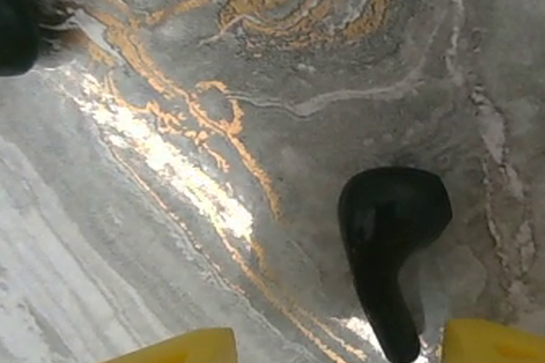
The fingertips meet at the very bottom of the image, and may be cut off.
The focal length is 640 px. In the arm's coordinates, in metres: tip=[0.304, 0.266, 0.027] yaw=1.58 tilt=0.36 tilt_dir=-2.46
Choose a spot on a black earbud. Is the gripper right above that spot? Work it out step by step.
Black earbud: pixel (388, 233)
Where the gripper would land: (355, 313)
Offset right in the picture ≈ 0.007 m
Offset up in the picture ≈ 0.019 m
Picture right, in the arm's axes = (cos(yaw), sin(yaw)) = (cos(1.58), sin(1.58)) = (-0.009, 1.000)
Picture up, in the arm's axes = (-sin(yaw), cos(yaw)) = (-1.000, -0.009)
Move = offset right × picture right + offset up × picture up = 0.007 × (-0.009, 1.000) + 0.019 × (-1.000, -0.009) = (-0.019, 0.007) m
New position = tip + move = (0.304, 0.266) + (-0.019, 0.007) = (0.285, 0.273) m
Length of the move = √((-0.019)² + 0.007²) = 0.02025 m
Lined up (within 0.02 m)? 0.02025 ≥ 0.02, so no
